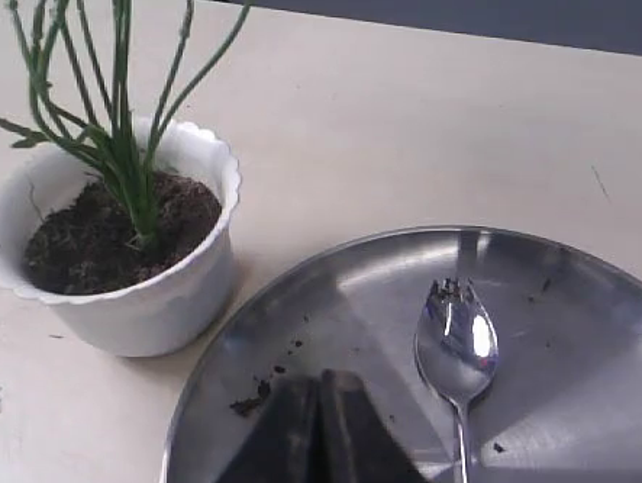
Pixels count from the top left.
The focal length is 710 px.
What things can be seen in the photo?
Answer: There is a potted plant, a round metal tray, a spork and some crumbs of soil on a pale table, with the dark gripper at the bottom edge.
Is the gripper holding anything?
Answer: No, the gripper does not appear to be holding anything.
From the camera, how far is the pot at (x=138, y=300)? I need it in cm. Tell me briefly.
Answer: Looks like 32.1 cm.
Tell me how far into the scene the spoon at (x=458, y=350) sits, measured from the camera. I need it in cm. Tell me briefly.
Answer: Roughly 34.9 cm from the viewpoint.
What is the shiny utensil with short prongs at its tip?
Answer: It is a metal spork.
